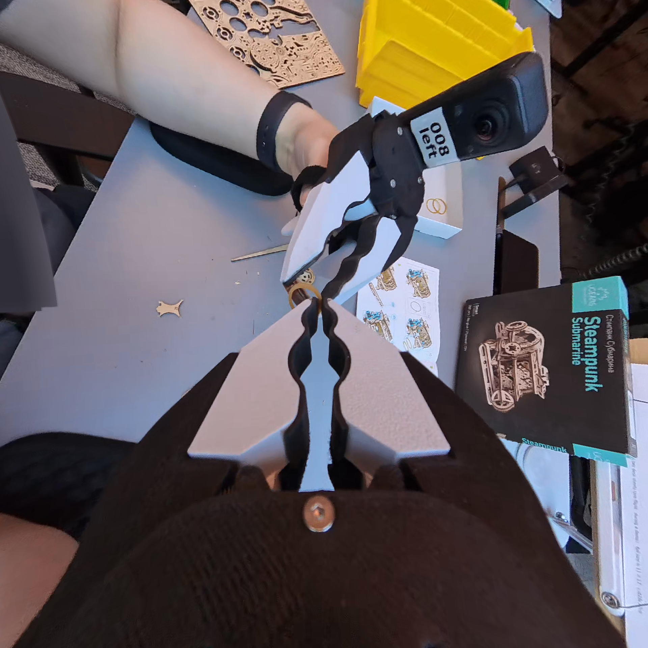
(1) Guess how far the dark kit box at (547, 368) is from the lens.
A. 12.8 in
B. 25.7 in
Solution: A
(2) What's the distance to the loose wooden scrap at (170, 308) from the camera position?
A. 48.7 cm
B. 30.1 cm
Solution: B
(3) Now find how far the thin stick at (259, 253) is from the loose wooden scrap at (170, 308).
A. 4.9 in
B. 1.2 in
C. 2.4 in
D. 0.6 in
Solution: A
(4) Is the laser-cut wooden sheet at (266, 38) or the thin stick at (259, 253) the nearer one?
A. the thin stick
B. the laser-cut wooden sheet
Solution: A
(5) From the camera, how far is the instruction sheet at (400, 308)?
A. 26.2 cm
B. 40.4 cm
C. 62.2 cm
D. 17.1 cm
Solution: B
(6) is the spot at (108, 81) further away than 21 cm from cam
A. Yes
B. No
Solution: A
